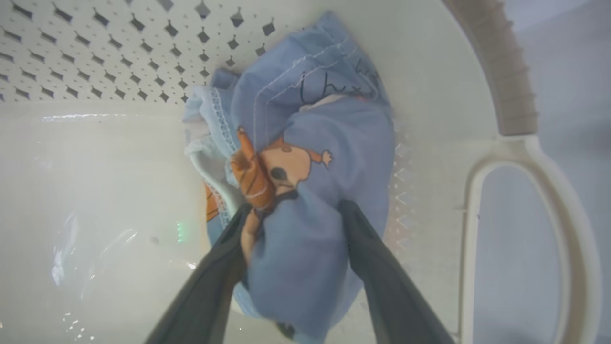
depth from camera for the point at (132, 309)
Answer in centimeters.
16.2 cm
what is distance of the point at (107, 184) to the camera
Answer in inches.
6.2 in
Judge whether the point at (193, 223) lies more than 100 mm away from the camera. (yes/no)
yes
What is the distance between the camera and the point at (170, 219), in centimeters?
17.3 cm
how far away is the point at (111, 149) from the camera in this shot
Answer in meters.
0.155 m
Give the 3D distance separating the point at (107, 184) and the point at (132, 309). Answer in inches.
3.6 in
